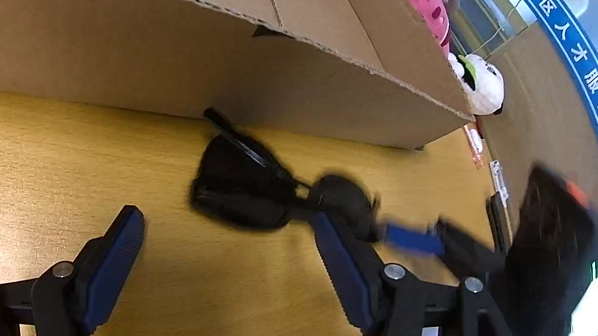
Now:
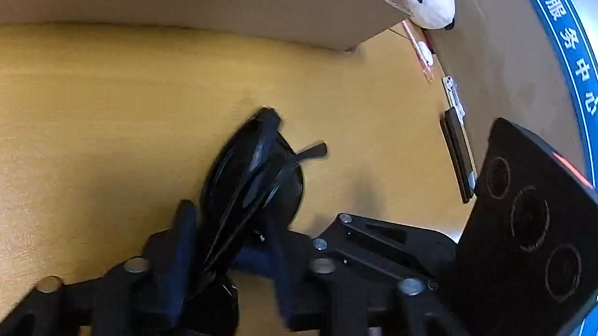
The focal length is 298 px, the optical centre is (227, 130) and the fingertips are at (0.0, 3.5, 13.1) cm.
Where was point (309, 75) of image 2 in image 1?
[387, 173]
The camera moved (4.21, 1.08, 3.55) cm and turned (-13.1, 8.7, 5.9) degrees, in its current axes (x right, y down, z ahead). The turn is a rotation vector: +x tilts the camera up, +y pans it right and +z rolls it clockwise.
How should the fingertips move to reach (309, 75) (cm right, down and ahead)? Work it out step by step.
Match in image 1: (387, 173)
Lens distortion: too large to triangulate
Estimated depth ≈ 20.9 cm
Right of the camera ≈ 6.0 cm
Down from the camera ≈ -4.1 cm
From the fingertips = (right, down, depth) - fingertips = (6.0, -4.1, 20.9) - (0.0, 3.5, 13.1) = (6.0, -7.6, 7.8) cm
Between the fingers? no
